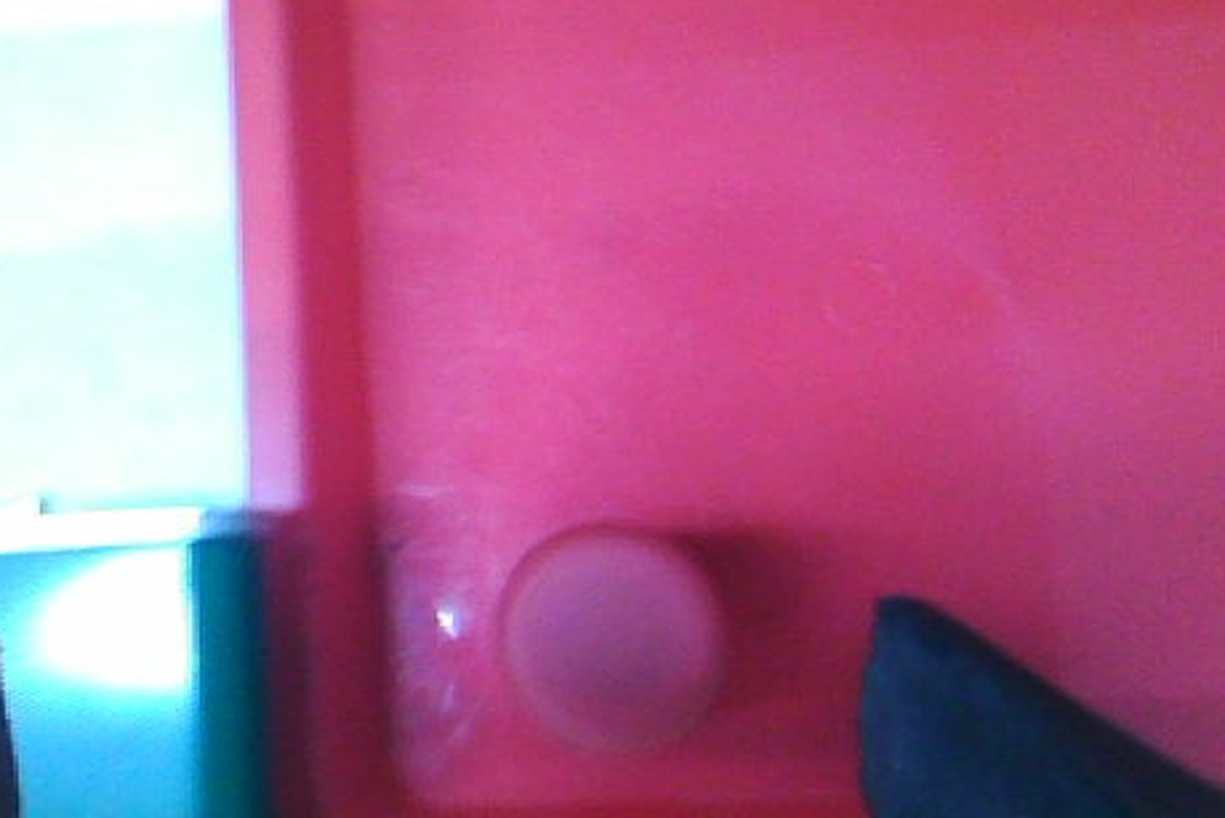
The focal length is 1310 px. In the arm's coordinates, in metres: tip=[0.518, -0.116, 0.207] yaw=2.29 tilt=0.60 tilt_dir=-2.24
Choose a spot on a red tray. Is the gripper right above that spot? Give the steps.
Red tray: pixel (765, 153)
Where the gripper would land: (529, 694)
Offset right in the picture ≈ 0.054 m
Offset up in the picture ≈ 0.119 m
Picture right, in the arm's axes = (cos(yaw), sin(yaw)) = (cos(2.29), sin(2.29)) = (-0.659, 0.752)
Picture up, in the arm's axes = (-sin(yaw), cos(yaw)) = (-0.752, -0.659)
Move = offset right · picture right + offset up · picture up = 0.054 · (-0.659, 0.752) + 0.119 · (-0.752, -0.659) = (-0.125, -0.038) m
Target = tip + move = (0.518, -0.116) + (-0.125, -0.038) = (0.393, -0.154) m
Length of the move = √((-0.125)² + (-0.038)²) = 0.131 m
Lined up (within 0.02 m)? 0.131 ≥ 0.02, so no
